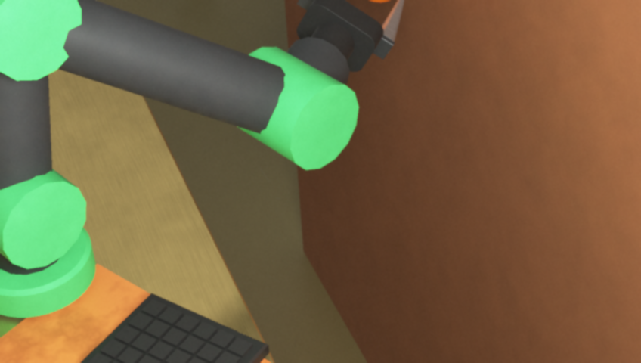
Operator: Depth check: is pixel [559, 67] in front of pixel [202, 165] from the camera's point of view?
Robot: yes
Operator: Give me the range from the camera to pixel [156, 14]. Measure in feet.
Robot: ~10.0 feet
Operator: Please tell me the depth of pixel [169, 330] as seen from the camera. Measure in feet.
Robot: ~3.6 feet
Operator: What's the z-distance of pixel [507, 64] from the camera? Measure in feet.
Robot: ~4.2 feet
